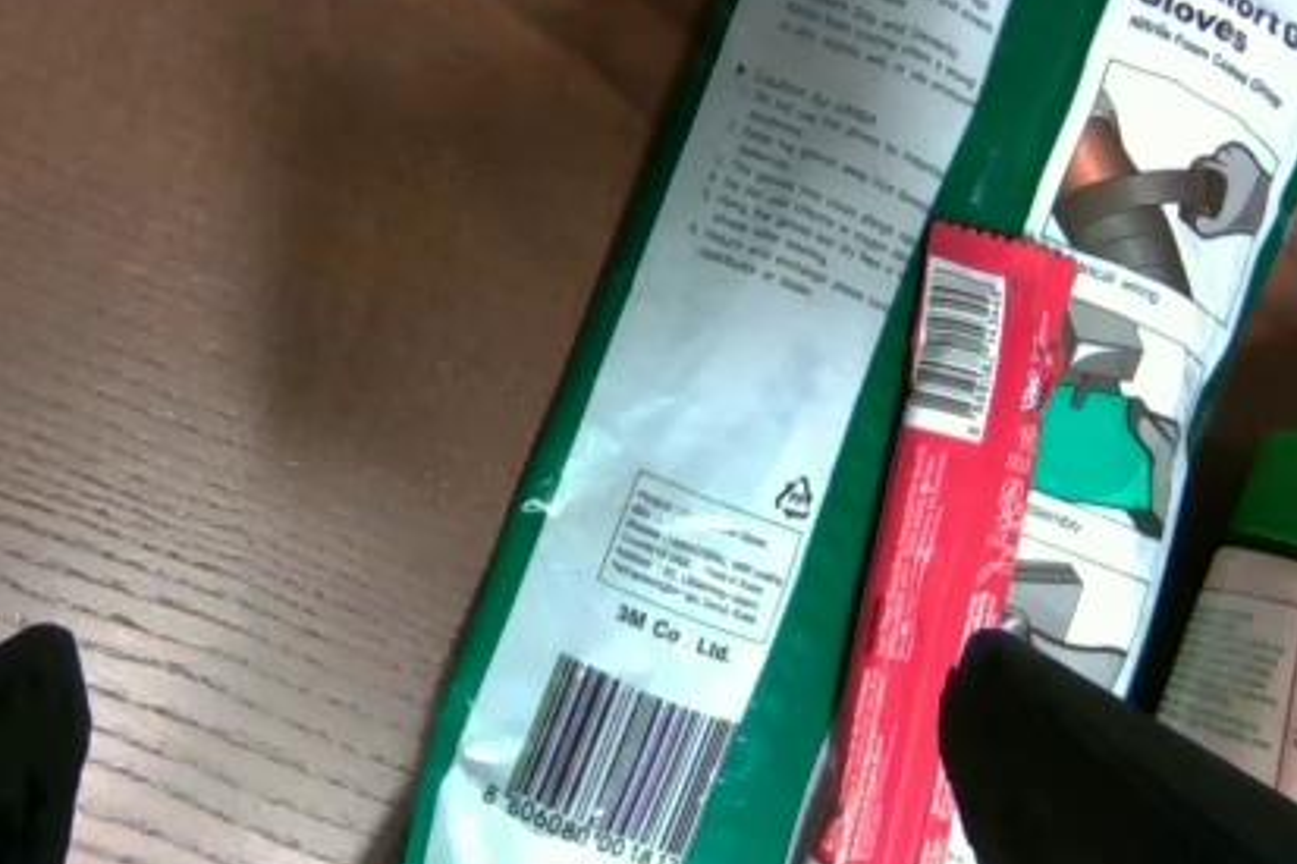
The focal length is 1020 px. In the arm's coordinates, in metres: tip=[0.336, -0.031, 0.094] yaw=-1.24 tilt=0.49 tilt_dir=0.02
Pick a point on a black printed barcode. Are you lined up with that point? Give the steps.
Black printed barcode: pixel (582, 768)
Going straight down, the gripper lands at: (415, 500)
Offset right in the picture ≈ 0.031 m
Offset up in the picture ≈ -0.049 m
Picture right, in the arm's axes = (cos(yaw), sin(yaw)) = (cos(-1.24), sin(-1.24)) = (0.325, -0.946)
Picture up, in the arm's axes = (-sin(yaw), cos(yaw)) = (0.946, 0.325)
Move = offset right × picture right + offset up × picture up = 0.031 × (0.325, -0.946) + (-0.049) × (0.946, 0.325) = (-0.036, -0.045) m
Goal = tip + move = (0.336, -0.031) + (-0.036, -0.045) = (0.300, -0.076) m
Distance to move = √((-0.036)² + (-0.045)²) = 0.058 m
Lined up (within 0.02 m)? 0.058 ≥ 0.02, so no
